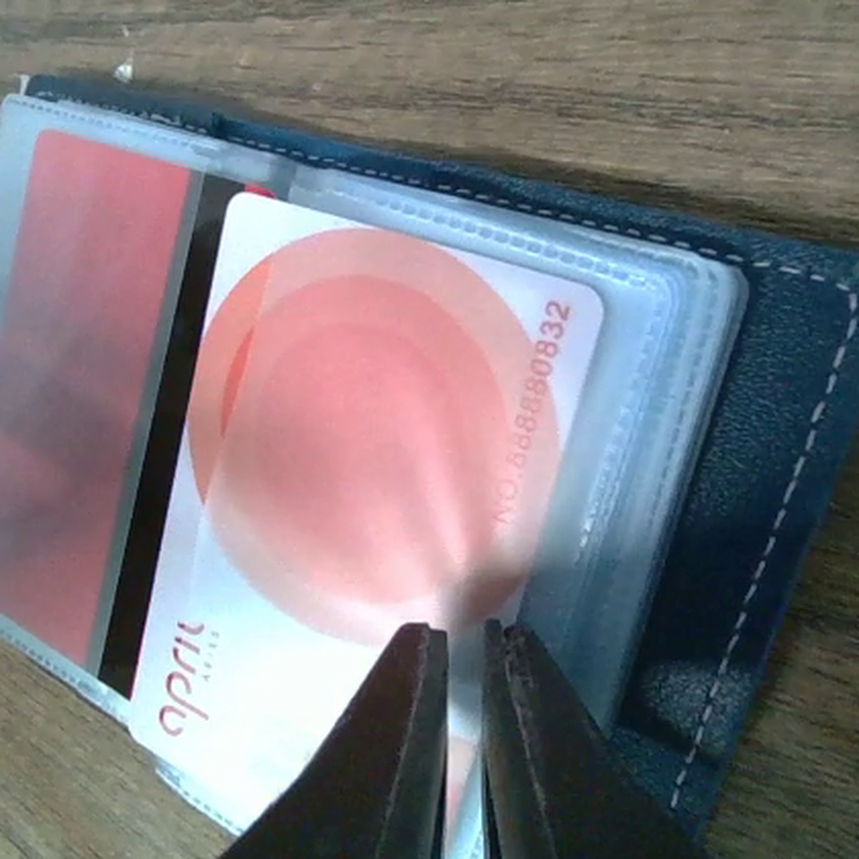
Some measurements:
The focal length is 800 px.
Could you work out how far sideways the hand needs to shift to line up with the card holder seen at [821, 305]? Tell me briefly.
3.6cm right, more or less.
Distance from the jaw tips to the card holder seen at [821, 305] along the approach axis? Answer in a sentence.
I'd say 0.6cm.
What vertical offset, in the gripper frame, lies between the card holder seen at [821, 305] and the gripper's approach axis? Answer in a sentence.
It's 4.5cm up.
